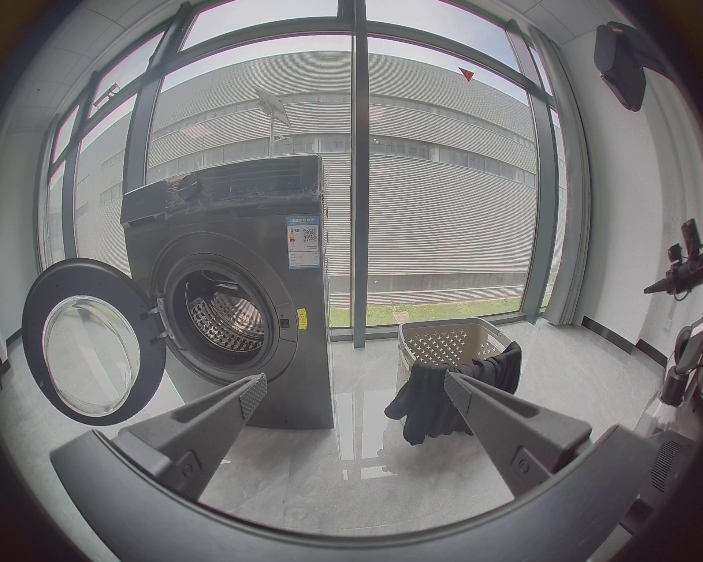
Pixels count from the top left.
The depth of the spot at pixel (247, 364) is 470 mm.
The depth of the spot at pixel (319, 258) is 396 mm.
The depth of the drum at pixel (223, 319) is 590 mm.
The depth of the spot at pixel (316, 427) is 567 mm.
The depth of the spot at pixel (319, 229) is 379 mm.
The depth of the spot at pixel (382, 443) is 530 mm.
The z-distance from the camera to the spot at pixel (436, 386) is 419 mm.
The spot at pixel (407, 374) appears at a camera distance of 538 mm.
